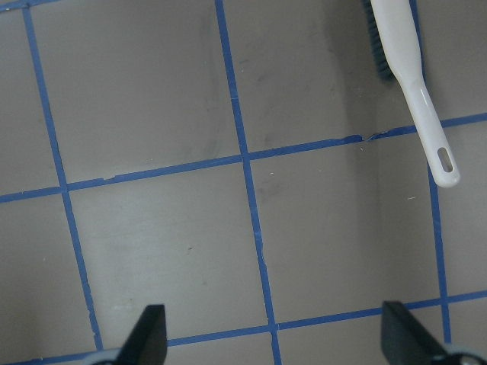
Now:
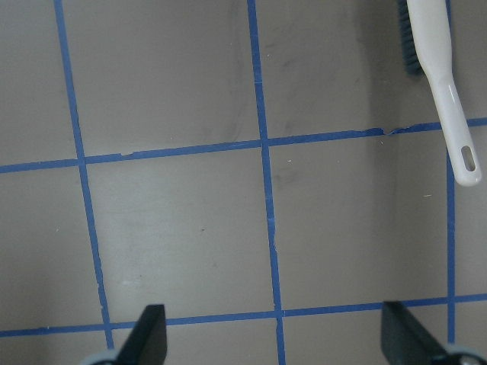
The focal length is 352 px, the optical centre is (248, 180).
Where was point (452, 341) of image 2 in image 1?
[449, 342]
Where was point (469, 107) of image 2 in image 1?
[443, 108]
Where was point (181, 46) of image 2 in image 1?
[156, 67]
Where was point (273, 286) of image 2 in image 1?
[265, 300]
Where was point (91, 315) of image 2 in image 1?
[83, 342]
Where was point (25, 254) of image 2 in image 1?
[13, 285]
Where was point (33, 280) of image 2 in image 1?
[22, 312]
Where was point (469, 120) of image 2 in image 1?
[444, 121]
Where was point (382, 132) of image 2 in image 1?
[361, 139]
